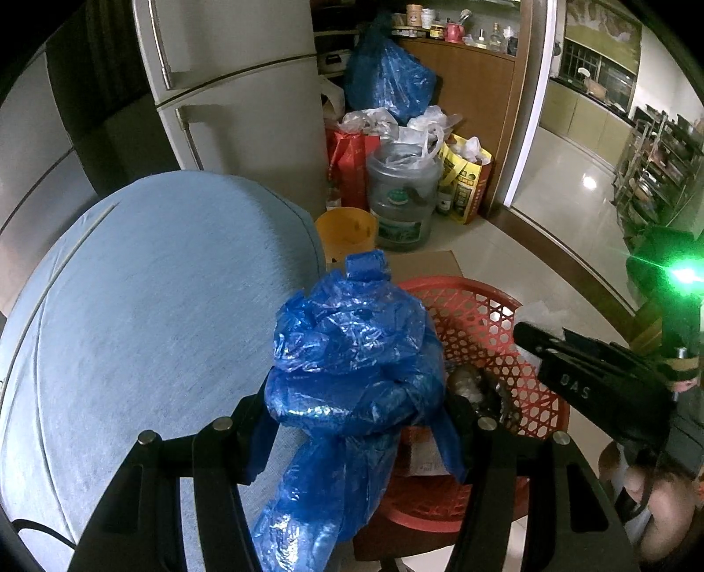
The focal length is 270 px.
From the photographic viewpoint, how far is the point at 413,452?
243mm

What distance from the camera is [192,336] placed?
0.616 ft

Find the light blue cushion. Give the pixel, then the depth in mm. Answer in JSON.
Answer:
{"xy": [154, 308], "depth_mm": 205}

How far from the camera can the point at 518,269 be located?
3.189ft

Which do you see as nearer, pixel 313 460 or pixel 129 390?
pixel 313 460

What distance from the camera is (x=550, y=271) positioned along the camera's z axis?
0.965m

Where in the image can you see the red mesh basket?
(480, 317)

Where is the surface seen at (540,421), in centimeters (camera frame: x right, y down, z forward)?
(19.3, 12.2, 20.5)

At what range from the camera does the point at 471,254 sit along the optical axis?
1020mm

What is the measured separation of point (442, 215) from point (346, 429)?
1226 millimetres

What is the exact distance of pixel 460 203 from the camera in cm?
103.7

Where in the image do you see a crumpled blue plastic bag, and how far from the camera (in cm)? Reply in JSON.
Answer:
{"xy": [352, 352], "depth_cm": 7.9}

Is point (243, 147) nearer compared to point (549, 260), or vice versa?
point (243, 147)

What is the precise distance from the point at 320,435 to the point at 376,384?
0.078ft

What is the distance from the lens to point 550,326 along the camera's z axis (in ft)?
0.511

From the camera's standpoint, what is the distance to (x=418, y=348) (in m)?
0.081

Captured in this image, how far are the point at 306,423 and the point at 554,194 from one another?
2007 millimetres

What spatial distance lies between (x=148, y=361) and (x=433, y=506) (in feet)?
0.893

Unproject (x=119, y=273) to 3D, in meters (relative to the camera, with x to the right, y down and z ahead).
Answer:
(-0.283, -0.033, 0.238)

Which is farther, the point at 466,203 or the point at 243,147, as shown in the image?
the point at 466,203
